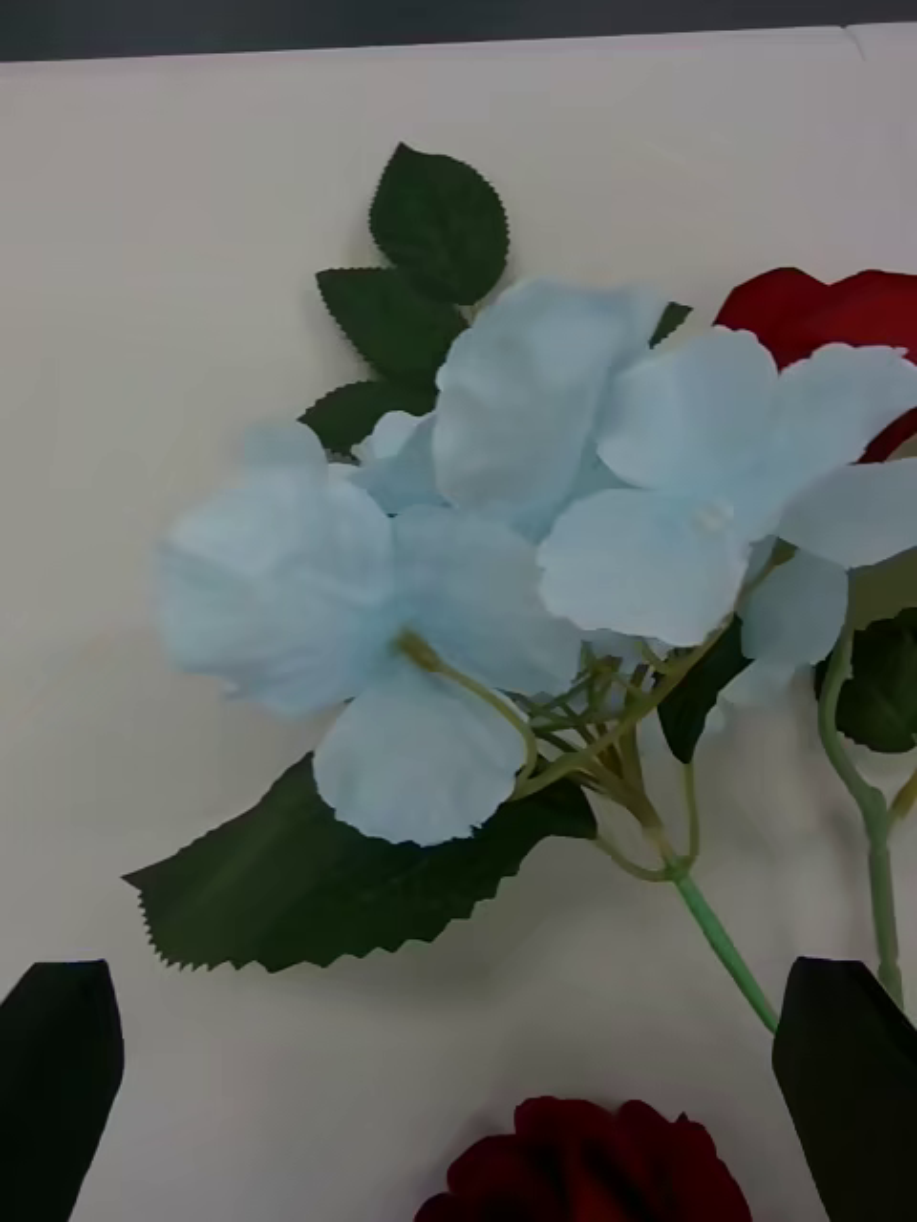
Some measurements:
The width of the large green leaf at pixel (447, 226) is 5.0 centimetres.
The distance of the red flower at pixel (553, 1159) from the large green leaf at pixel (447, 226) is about 27.7 centimetres.
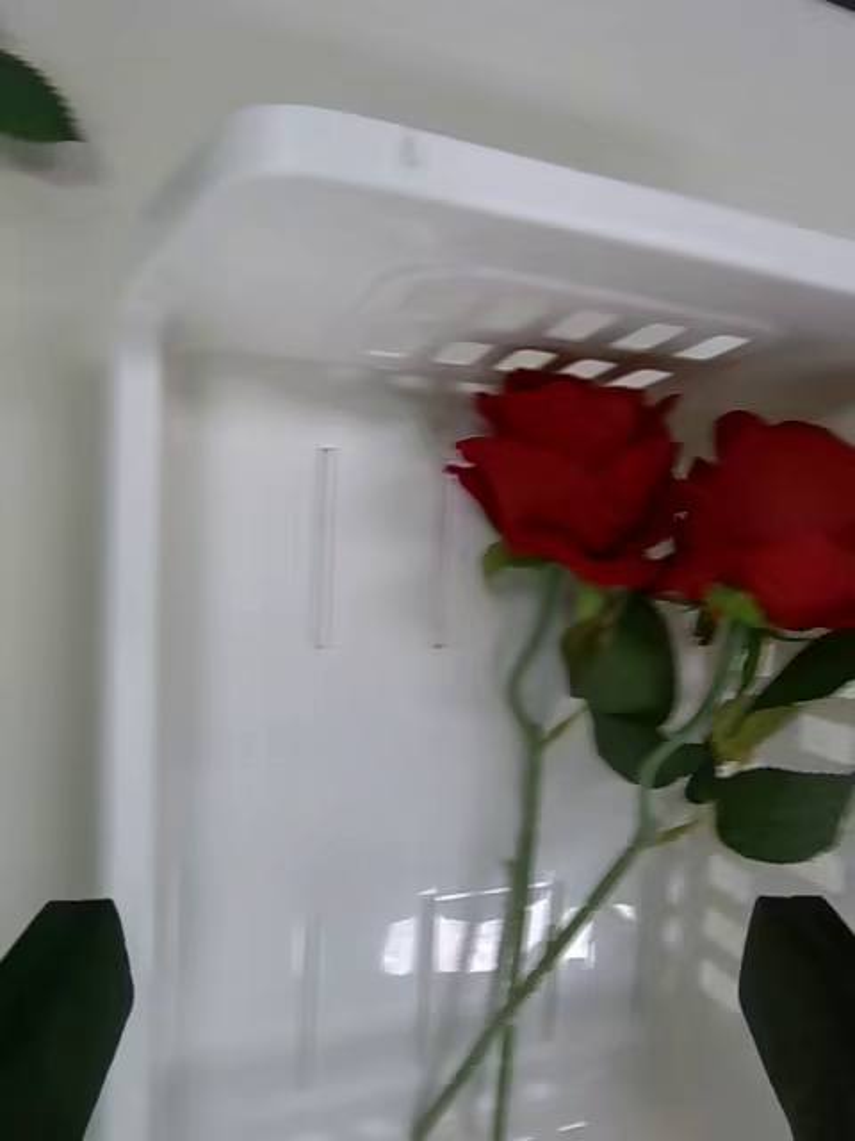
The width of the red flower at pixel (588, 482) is 7.9 centimetres.
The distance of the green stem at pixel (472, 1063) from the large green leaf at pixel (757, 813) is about 15.7 centimetres.
